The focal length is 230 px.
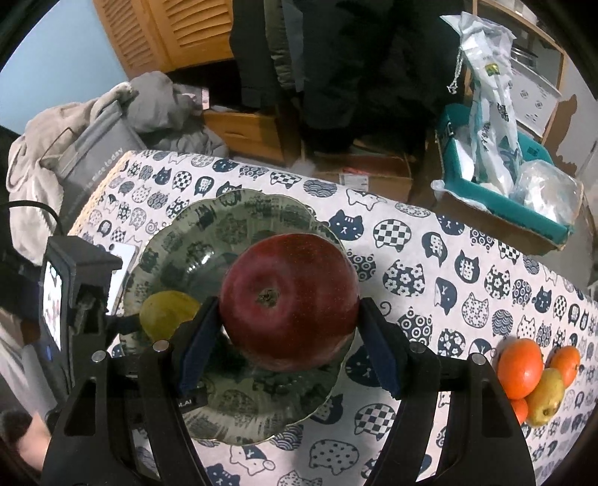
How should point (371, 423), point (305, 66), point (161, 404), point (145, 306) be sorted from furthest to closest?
point (305, 66)
point (145, 306)
point (371, 423)
point (161, 404)

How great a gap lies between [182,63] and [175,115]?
0.199 metres

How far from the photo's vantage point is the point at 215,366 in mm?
204

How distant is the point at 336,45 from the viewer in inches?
10.53

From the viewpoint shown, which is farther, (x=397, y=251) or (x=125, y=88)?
(x=125, y=88)

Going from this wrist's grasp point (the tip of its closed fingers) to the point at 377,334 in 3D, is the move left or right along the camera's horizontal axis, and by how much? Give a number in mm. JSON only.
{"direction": "right", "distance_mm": 34}

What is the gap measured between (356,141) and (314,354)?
0.722 m

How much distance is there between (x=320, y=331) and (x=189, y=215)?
0.239m

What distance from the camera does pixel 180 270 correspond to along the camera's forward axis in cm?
26.9

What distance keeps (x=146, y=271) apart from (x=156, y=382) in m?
0.228

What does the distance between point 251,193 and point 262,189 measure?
15 mm

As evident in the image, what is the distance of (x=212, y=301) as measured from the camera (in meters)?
0.102

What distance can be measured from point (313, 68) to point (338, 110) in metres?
0.100

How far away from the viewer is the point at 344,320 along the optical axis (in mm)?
92

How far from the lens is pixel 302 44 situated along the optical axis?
0.990 feet

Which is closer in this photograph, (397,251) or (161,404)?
(161,404)

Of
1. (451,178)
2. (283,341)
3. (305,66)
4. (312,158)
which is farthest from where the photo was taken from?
(312,158)

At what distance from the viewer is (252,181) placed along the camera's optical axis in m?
0.287

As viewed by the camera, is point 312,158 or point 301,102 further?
point 312,158

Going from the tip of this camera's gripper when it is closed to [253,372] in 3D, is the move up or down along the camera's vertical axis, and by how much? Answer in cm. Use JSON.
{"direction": "down", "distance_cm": 8.9}

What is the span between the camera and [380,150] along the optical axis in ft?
2.093

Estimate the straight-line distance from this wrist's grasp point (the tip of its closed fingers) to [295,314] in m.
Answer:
0.044

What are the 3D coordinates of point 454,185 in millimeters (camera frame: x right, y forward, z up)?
(267, 296, 92)

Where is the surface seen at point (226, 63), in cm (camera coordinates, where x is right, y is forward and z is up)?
(-22.0, 61.0, 62.5)

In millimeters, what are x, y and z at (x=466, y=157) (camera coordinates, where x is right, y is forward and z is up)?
(345, 328, 164)

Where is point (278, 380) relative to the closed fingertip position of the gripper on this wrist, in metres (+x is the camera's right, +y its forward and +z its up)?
(-0.011, 0.056, -0.091)

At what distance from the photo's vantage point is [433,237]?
0.665 feet
